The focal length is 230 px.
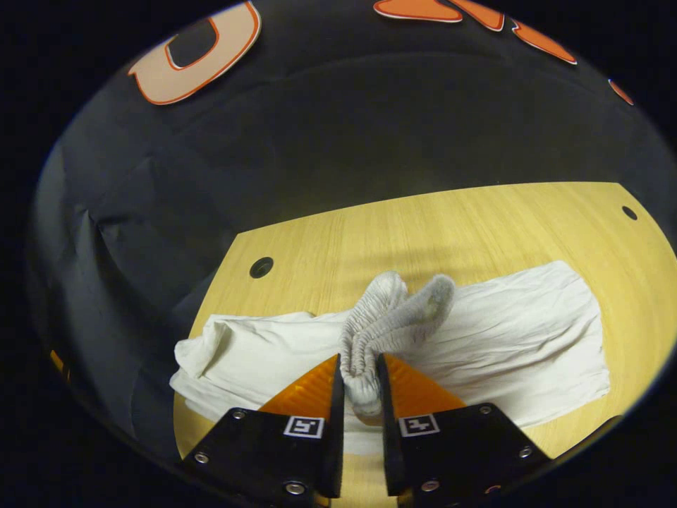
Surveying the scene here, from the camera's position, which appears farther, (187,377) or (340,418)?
(187,377)

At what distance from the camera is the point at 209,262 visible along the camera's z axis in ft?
1.895

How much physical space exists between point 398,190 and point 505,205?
0.224 m

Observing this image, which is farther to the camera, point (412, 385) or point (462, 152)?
point (462, 152)

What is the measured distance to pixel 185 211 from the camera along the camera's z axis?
0.458 metres

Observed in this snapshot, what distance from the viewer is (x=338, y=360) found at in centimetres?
13.0

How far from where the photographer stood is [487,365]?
6.25 inches

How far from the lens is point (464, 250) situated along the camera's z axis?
307 mm

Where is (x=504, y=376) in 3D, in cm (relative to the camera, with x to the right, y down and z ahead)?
(15.7, 13.4, 14.3)

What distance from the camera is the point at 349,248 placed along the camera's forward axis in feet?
1.302

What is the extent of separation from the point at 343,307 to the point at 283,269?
15.9 centimetres

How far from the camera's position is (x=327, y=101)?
0.885 feet

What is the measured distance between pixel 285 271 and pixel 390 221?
0.223m

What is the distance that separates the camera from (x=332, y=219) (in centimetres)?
48.0

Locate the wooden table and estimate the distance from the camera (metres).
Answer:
(467, 219), 0.352 metres

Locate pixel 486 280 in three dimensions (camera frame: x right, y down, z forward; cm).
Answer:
(19.9, 4.0, 25.7)

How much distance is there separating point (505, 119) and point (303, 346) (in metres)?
0.514

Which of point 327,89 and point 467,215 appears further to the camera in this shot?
point 467,215
